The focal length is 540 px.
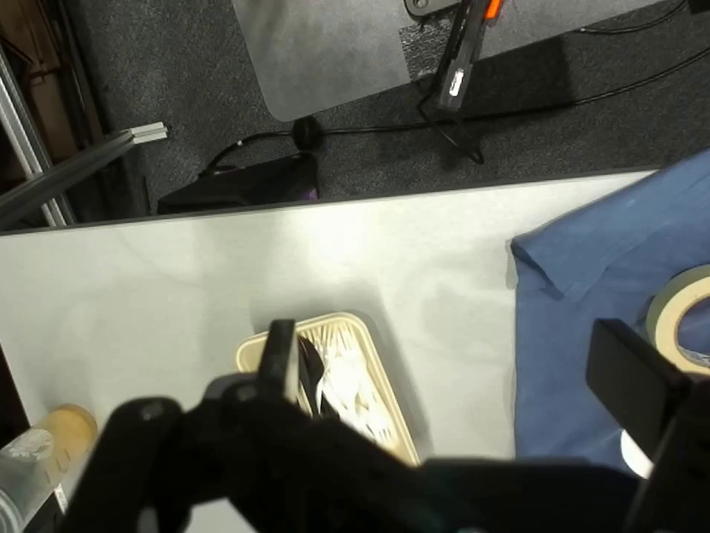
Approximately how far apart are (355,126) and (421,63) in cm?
78.4

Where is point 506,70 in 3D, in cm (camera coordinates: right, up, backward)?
(33.7, 43.7, -122.7)

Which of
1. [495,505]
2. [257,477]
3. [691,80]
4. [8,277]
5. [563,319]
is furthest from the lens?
[691,80]

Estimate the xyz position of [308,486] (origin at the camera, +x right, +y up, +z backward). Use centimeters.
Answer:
(-0.8, -3.6, -8.9)

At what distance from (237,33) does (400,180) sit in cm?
53.4

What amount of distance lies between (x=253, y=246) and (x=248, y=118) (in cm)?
86.2

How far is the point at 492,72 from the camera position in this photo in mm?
1233

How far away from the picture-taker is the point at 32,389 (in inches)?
28.53

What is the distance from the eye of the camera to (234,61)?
133.3 centimetres

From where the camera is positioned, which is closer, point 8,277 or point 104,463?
point 104,463

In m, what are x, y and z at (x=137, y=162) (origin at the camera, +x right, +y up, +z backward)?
(-0.598, 0.285, -1.468)

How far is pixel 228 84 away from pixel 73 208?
0.555 m

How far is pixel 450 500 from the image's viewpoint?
77mm

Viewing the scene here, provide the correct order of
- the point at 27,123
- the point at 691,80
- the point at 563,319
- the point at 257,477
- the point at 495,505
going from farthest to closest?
the point at 691,80 → the point at 27,123 → the point at 563,319 → the point at 257,477 → the point at 495,505

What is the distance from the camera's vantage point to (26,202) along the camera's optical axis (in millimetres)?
1001

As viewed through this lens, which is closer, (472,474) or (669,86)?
(472,474)

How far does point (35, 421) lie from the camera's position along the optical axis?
74.2cm

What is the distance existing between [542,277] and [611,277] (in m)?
0.063

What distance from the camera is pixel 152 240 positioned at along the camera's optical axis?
62.1cm

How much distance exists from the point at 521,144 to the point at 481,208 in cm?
81.1

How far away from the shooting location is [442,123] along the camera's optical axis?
128.9cm

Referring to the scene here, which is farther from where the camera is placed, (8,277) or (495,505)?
(8,277)

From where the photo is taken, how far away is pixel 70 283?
0.657 meters
